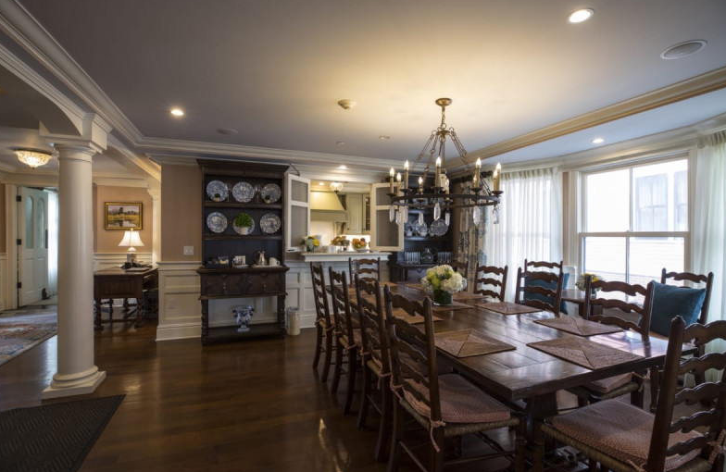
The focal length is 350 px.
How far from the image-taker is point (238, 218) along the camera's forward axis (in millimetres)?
4766

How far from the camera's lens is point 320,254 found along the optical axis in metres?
5.15

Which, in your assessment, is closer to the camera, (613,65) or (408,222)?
(613,65)

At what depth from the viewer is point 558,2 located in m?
1.72

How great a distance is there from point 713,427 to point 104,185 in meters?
8.54

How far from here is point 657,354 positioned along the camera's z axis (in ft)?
5.93

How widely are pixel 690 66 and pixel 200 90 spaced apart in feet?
11.6

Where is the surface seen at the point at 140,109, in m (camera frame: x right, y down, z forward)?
(-2.03, -1.15, 3.17)

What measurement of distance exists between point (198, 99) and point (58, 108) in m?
0.96

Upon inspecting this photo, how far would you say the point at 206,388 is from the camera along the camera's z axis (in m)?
3.20

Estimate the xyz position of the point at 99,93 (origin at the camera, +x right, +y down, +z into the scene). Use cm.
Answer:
(-210, -113, 278)

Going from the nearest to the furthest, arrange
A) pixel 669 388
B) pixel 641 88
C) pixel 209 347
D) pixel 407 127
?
pixel 669 388 < pixel 641 88 < pixel 407 127 < pixel 209 347

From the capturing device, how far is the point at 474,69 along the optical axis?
7.95ft

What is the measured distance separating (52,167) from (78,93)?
4646 millimetres

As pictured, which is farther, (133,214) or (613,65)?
(133,214)

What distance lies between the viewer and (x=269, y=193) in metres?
5.02

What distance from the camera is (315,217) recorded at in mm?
6947

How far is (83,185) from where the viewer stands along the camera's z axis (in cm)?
308

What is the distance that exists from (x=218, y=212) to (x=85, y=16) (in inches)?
125

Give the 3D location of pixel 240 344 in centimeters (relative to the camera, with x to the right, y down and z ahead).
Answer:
(-158, 140, 450)

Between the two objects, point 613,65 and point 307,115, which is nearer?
point 613,65

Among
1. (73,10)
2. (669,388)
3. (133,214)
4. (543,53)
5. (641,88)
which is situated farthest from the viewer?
(133,214)

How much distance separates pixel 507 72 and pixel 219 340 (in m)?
4.31
